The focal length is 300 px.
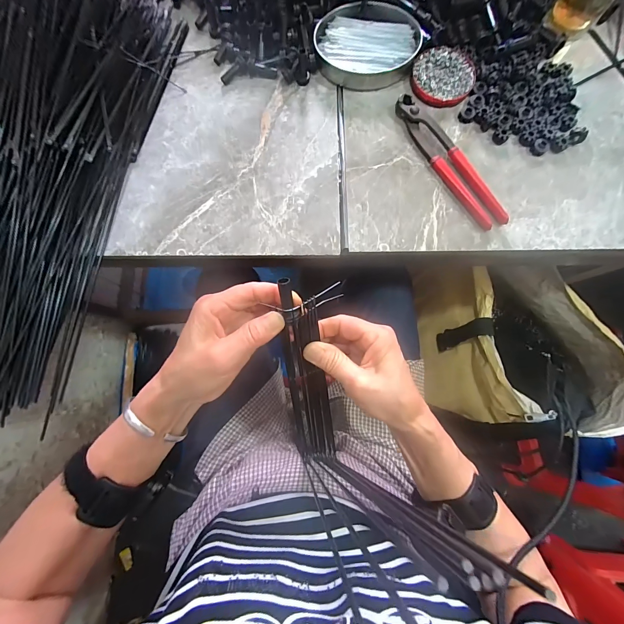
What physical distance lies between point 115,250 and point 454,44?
20.15 inches

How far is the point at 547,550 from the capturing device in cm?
89.9

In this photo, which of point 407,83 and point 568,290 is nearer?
point 407,83

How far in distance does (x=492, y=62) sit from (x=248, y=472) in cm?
62.6

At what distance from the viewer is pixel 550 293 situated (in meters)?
0.510

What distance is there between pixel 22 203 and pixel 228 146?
9.29 inches

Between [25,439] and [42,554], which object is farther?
[25,439]

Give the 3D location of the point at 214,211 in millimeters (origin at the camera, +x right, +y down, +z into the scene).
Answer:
(-119, -123, 365)

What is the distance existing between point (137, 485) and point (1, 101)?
414mm

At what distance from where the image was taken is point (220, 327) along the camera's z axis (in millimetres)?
245

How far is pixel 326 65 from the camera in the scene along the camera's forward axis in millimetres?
394

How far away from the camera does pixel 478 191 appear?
1.174 ft

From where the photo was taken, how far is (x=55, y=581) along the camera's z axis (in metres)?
0.232

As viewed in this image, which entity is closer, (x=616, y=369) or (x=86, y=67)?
(x=86, y=67)

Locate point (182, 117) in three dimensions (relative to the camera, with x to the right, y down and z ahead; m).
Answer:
(-0.169, -0.253, 0.386)

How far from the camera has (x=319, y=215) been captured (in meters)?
0.366

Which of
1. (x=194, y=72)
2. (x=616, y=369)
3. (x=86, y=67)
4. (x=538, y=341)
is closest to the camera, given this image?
(x=86, y=67)

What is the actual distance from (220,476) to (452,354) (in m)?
0.468

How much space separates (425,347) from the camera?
2.154 ft

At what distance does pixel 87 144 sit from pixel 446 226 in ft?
1.421

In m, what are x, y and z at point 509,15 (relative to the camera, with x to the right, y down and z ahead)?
(0.250, -0.375, 0.377)

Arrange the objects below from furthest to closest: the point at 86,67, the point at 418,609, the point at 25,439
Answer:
the point at 25,439
the point at 86,67
the point at 418,609

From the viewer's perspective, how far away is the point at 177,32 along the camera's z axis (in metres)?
0.399
